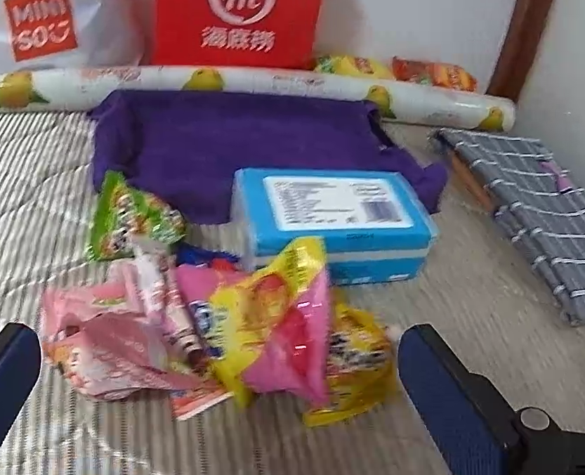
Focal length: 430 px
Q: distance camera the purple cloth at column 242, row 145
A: roughly 19.5 in
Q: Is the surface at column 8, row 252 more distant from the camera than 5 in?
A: yes
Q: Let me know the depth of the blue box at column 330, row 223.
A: roughly 12.9 in
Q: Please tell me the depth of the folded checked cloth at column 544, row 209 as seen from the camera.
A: roughly 19.5 in
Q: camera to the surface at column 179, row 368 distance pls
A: roughly 8.8 in
